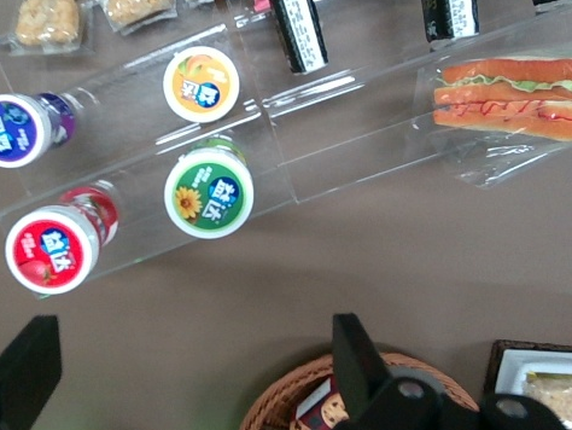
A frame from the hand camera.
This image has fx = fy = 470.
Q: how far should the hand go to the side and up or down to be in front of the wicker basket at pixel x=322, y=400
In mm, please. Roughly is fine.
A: 105 right, 238 down
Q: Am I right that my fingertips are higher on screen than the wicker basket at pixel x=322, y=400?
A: yes
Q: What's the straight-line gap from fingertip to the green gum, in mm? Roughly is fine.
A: 133
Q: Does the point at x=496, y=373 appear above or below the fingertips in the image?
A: below
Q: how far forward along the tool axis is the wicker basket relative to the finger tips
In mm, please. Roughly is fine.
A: 299
